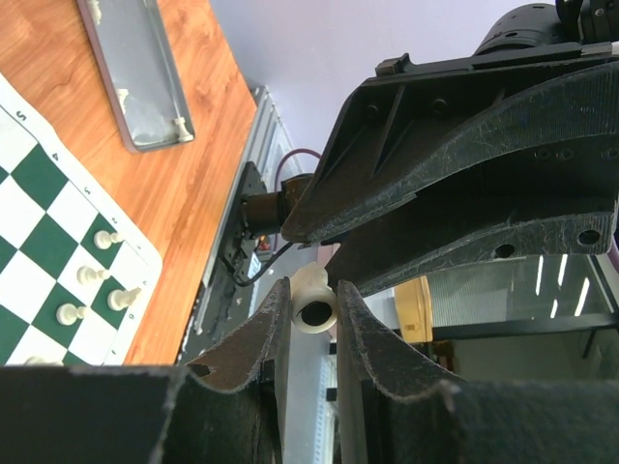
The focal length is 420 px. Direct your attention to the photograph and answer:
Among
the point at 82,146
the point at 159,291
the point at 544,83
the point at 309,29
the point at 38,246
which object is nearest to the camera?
the point at 544,83

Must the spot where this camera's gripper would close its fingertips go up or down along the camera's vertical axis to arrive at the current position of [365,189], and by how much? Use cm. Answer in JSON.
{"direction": "up", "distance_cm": 3.4}

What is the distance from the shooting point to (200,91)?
1.874ft

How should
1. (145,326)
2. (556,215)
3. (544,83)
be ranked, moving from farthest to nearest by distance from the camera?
(145,326) > (556,215) > (544,83)

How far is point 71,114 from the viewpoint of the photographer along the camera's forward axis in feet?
1.163

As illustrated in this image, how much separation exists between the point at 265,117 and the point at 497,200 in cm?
66.6

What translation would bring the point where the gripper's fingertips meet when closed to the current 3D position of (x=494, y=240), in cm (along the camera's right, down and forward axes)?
(7.4, -1.6, 2.0)

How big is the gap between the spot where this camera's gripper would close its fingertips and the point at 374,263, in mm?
33

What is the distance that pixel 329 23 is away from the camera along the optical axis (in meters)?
0.717

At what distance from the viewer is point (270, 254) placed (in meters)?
0.704

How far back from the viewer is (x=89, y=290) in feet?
1.129

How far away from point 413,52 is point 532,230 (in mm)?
661

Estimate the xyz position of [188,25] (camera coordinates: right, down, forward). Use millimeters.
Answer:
(-162, -276, 562)

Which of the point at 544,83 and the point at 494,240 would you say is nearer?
the point at 544,83

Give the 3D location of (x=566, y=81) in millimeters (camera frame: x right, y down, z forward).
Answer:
(83, -48, 132)

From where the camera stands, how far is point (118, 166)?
400mm

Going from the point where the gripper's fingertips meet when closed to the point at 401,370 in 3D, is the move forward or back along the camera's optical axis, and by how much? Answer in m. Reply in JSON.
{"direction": "back", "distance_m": 0.078}

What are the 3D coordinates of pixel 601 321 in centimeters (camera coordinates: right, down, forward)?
(271.6, 83.3, 378.9)

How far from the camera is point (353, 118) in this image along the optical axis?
178 mm

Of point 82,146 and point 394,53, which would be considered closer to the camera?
point 82,146

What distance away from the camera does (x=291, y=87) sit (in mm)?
817

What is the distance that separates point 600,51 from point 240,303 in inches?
20.08

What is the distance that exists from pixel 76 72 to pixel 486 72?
13.84 inches

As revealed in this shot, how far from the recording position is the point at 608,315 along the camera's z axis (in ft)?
12.427

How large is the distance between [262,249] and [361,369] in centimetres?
61.8

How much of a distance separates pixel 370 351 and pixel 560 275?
4.925 meters

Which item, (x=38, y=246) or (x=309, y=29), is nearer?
(x=38, y=246)
